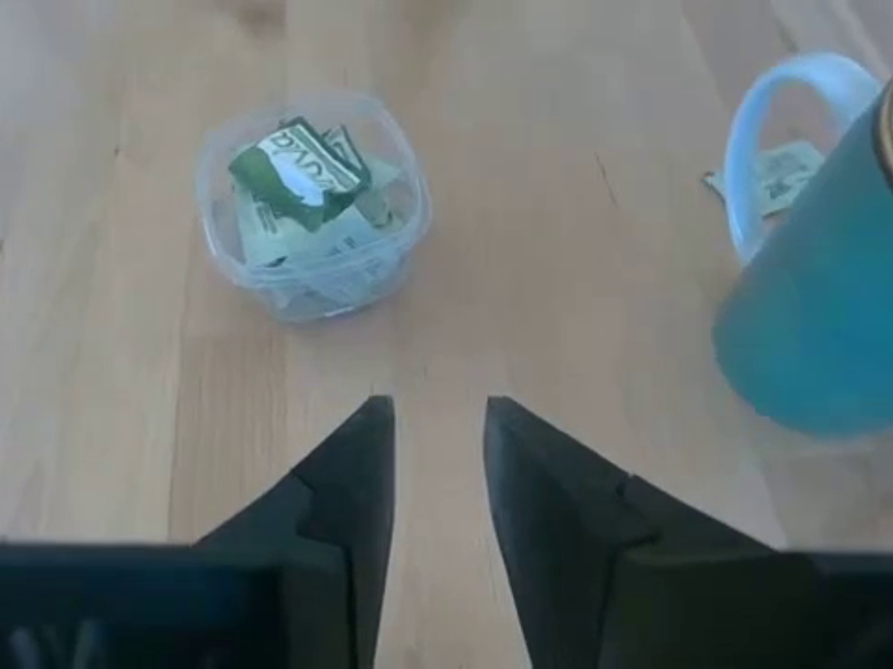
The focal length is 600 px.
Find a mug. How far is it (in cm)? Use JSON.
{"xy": [849, 313], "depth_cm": 18.1}
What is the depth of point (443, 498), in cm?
23.3
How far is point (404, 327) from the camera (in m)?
0.267
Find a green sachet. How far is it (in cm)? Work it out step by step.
Pixel: (291, 170)
Edges: (272, 207), (326, 143)
Apparent span = sqrt((326 - 272)^2 + (207 - 143)^2) = 84 px
Real span: about 3.4 cm
Distance = focal length * real span / apparent span = 600 * 3.4 / 84 = 24.3 cm
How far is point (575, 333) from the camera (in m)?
0.263
